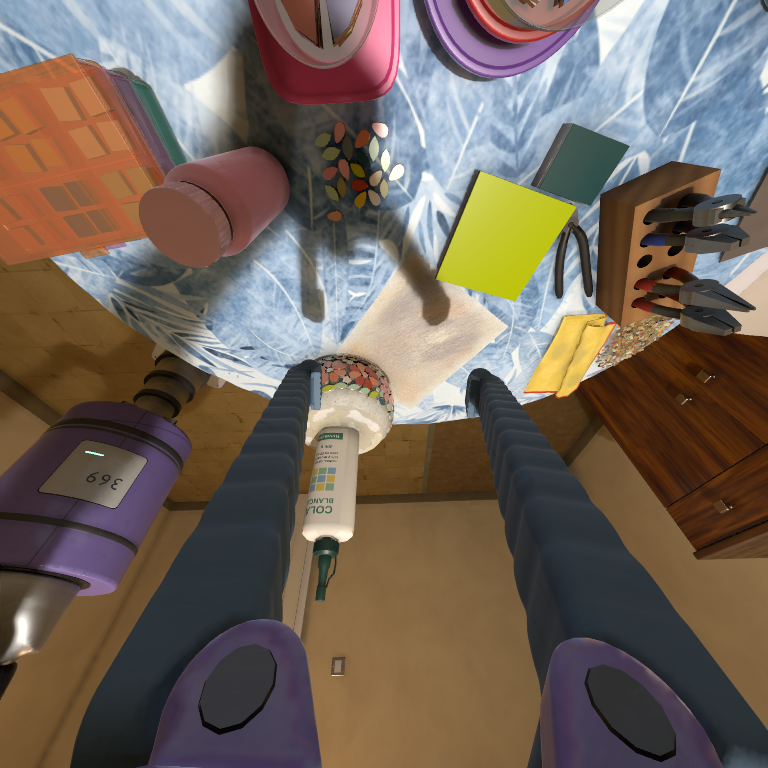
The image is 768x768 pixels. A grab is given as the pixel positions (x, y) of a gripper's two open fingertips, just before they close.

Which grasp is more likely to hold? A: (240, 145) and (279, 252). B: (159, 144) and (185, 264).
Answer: B

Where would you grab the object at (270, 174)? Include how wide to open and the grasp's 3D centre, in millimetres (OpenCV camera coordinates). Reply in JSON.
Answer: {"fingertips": [[161, 161], [239, 261]], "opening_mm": 76, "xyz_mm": [-145, -135, 227]}

